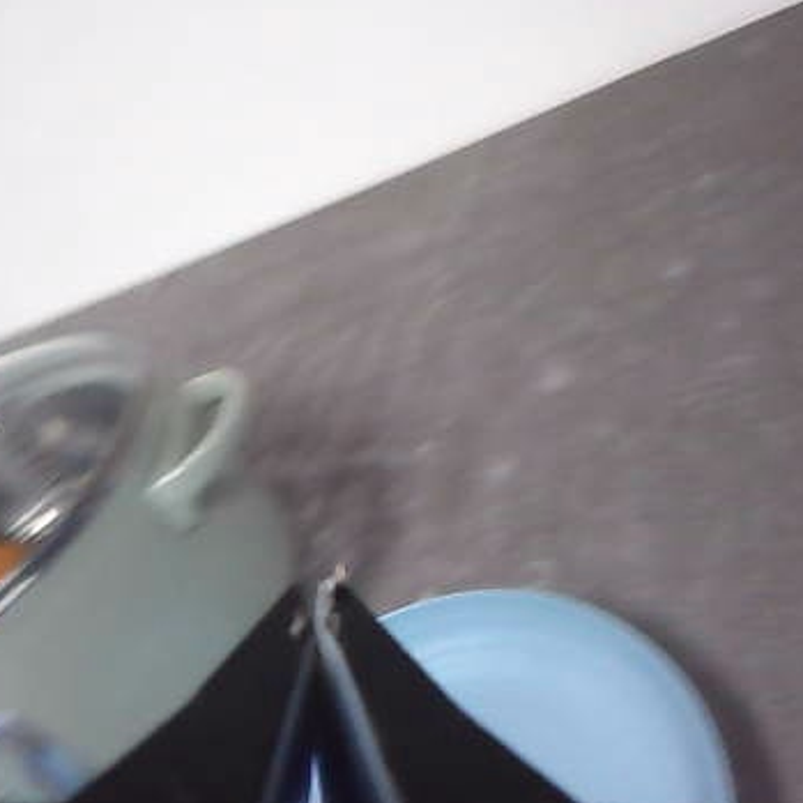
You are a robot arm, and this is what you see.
Question: What distance is the plate at (x=576, y=712) from the robot's fingertips? [centimeters] Use a full sentence.
Answer: From the fingertips, the distance to the plate at (x=576, y=712) comes to 25.2 cm.

